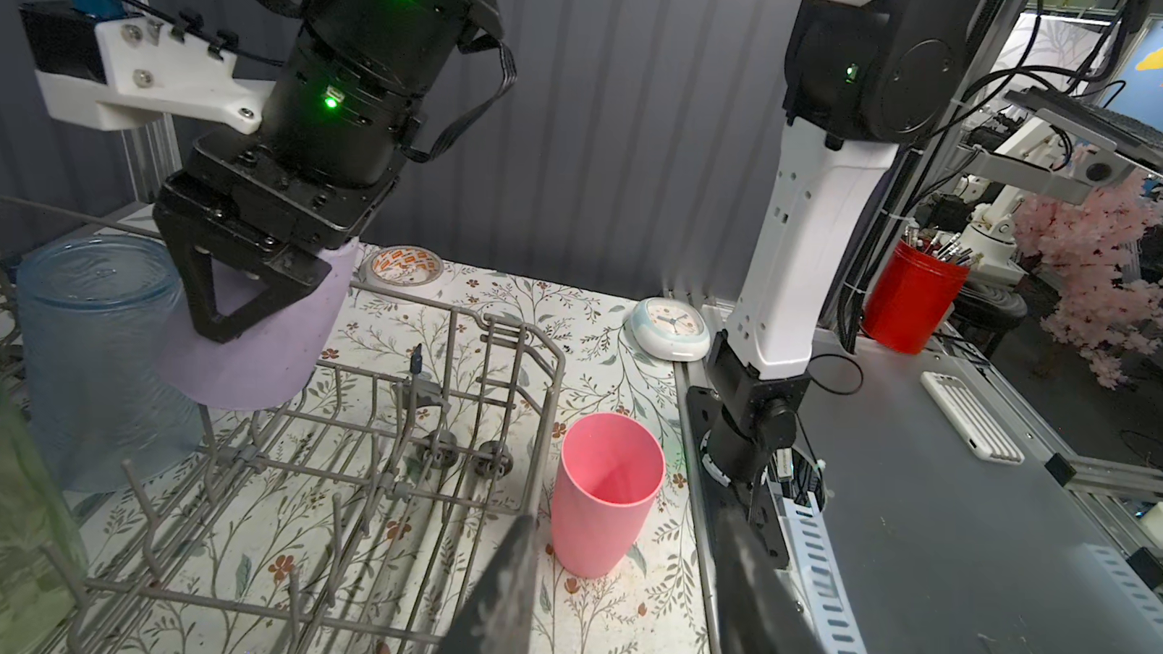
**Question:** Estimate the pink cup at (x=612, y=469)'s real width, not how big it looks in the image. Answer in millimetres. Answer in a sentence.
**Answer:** The pink cup at (x=612, y=469) is roughly 68 mm across.

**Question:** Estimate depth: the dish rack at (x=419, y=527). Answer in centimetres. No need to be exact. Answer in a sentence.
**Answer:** The range from the camera to the dish rack at (x=419, y=527) is 39 cm.

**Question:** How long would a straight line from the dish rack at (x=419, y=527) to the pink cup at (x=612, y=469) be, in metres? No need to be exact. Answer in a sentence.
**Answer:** From the dish rack at (x=419, y=527) to the pink cup at (x=612, y=469) it is 0.16 m.

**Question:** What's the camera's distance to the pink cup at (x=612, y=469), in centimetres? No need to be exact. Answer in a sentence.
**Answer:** Looking through the camera, the pink cup at (x=612, y=469) is about 42 cm away.

